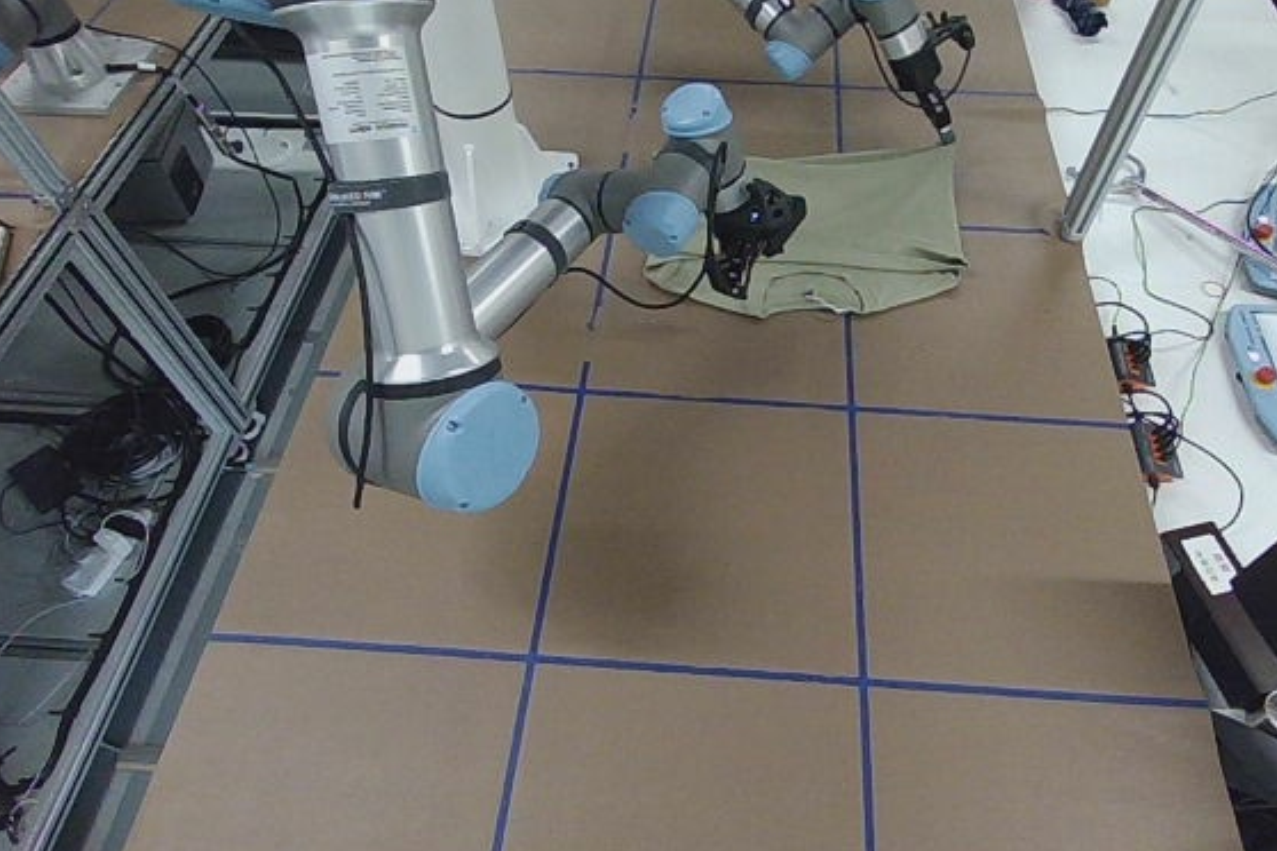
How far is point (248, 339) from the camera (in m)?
2.230
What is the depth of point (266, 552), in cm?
110.2
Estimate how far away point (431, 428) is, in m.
0.687
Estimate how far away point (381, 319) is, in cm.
68.1
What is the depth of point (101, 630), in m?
1.784
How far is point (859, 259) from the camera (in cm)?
139.8
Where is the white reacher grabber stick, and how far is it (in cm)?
(1252, 252), 152.6 cm
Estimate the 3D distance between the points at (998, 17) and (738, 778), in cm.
169.6
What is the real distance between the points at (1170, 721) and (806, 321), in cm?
72.2
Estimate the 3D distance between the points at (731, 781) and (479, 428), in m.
0.514
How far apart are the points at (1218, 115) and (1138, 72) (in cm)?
82.0
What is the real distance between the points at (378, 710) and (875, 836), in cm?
57.7
